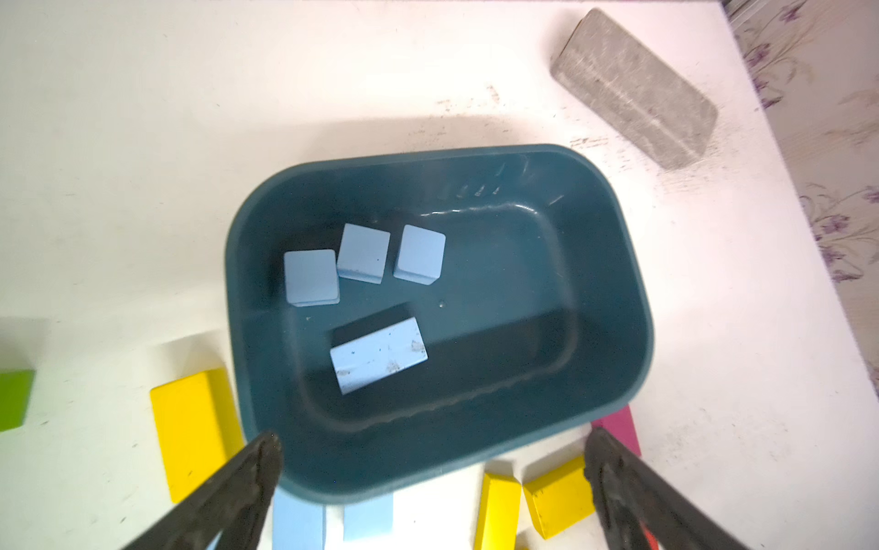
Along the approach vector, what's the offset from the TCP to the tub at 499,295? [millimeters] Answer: 152 millimeters
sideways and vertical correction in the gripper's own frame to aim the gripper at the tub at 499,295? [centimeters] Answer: Right 5.3 centimeters and down 4.2 centimeters
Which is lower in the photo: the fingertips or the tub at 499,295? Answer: The fingertips
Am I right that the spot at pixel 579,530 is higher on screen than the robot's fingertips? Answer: No
